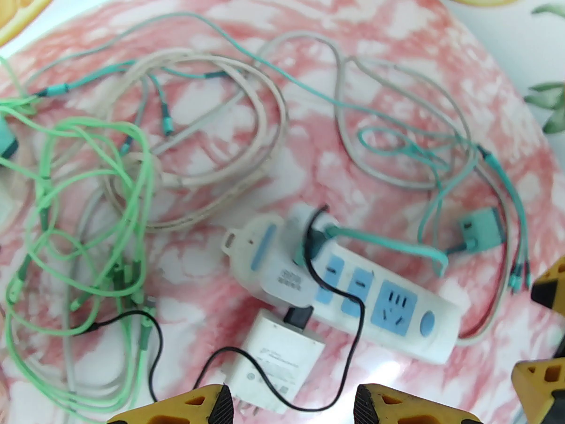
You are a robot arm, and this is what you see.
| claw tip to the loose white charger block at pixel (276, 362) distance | 99 millimeters |
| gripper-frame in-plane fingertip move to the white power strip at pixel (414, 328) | right by 101 millimeters, down by 75 millimeters |
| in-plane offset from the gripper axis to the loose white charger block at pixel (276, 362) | left by 1 millimeter, down by 68 millimeters |
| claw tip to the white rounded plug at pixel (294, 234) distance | 79 millimeters |
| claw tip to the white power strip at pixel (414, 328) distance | 161 millimeters |
